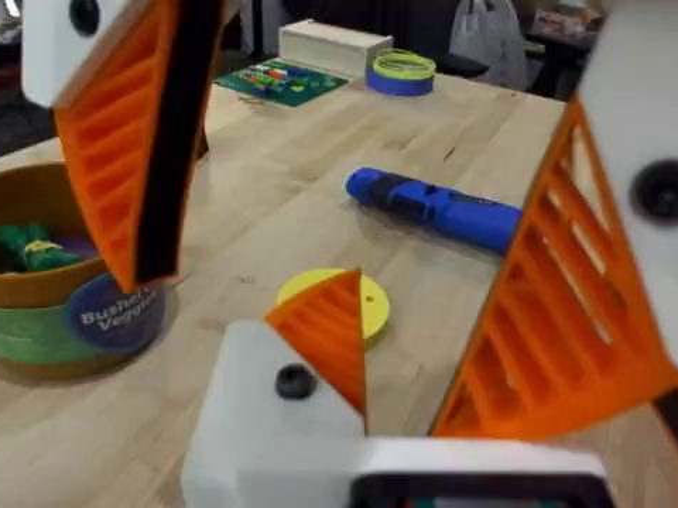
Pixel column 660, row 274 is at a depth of 3.9 inches.
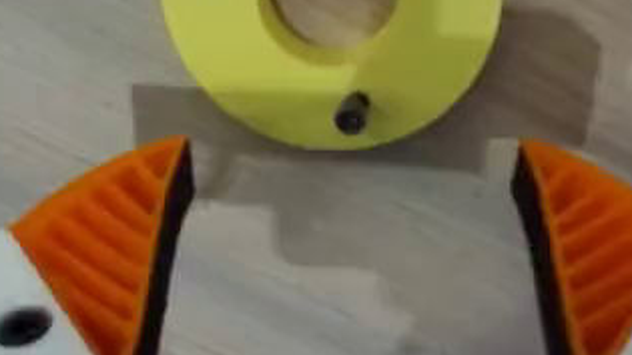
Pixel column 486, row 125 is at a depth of 8.6 inches.
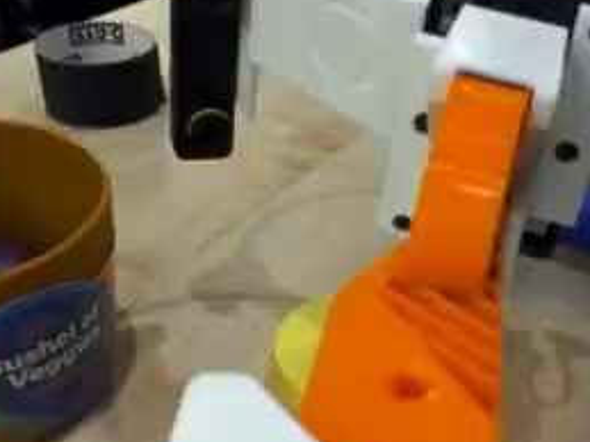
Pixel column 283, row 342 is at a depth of 15.8 inches.
